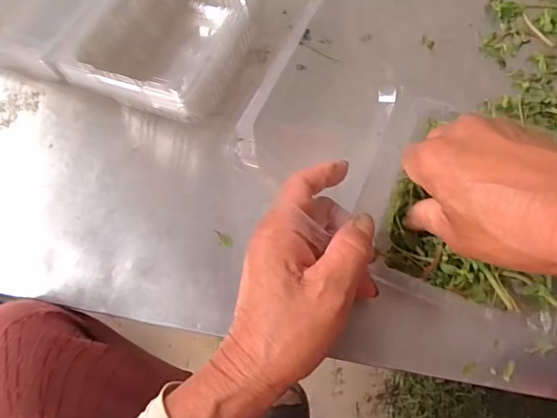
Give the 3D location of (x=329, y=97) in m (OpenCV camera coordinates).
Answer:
(0.042, -0.092, 0.356)

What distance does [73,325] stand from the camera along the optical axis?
0.30 m

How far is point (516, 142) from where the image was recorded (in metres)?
0.21

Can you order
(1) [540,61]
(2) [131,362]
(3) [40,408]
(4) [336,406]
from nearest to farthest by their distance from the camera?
(3) [40,408] < (2) [131,362] < (1) [540,61] < (4) [336,406]

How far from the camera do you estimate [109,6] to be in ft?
1.12

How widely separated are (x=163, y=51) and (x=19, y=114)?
0.13m

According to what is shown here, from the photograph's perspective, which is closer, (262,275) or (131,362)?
(262,275)

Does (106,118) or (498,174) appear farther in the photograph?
(106,118)

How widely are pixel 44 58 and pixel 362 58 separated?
0.814ft

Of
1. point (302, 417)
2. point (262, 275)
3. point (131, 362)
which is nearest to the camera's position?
point (262, 275)

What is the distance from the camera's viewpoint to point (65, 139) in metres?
0.35

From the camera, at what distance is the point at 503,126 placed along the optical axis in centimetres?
22.8

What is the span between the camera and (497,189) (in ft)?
0.67

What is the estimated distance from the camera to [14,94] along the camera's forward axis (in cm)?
36.4

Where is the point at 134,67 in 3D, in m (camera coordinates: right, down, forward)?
(-0.114, -0.114, 0.347)

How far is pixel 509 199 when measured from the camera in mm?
200

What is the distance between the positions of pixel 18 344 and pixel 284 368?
156 millimetres

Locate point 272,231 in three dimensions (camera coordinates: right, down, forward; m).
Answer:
(-0.003, 0.011, 0.246)

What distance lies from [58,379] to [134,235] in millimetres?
97

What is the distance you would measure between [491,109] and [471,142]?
146mm

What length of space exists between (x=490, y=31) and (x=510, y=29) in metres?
0.02

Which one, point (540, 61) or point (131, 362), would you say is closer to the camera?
point (131, 362)

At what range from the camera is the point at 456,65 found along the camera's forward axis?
0.36 metres
